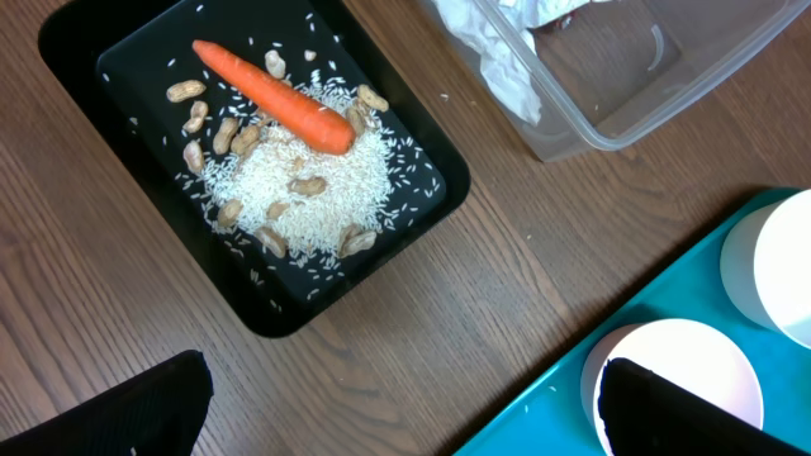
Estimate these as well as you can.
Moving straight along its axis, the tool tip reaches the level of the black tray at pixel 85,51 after 26 cm.
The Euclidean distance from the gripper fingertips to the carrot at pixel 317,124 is 23 cm.
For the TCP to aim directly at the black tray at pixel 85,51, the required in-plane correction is 24 cm left and 6 cm up.
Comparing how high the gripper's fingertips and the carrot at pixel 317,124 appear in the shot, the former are lower.
